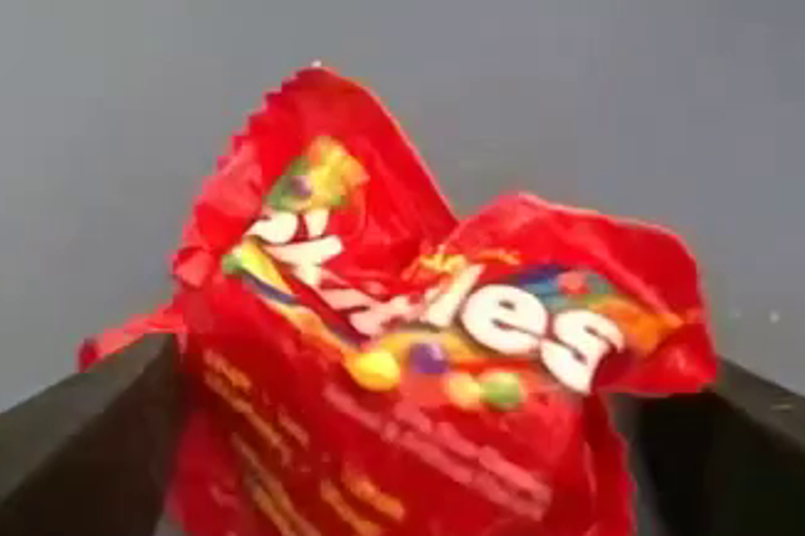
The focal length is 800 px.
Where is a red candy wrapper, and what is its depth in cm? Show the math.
Location: (408, 339)
Endpoints: (174, 300), (631, 519)
Size in the image = sqrt((631 - 174)^2 + (519 - 300)^2) = 507 px
Actual size: about 5.9 cm
Distance from the camera = focal length * actual size / size in the image = 800 * 5.9 / 507 = 9.3 cm
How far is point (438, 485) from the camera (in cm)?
8.1
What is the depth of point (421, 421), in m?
0.082
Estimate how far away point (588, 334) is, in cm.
8.6
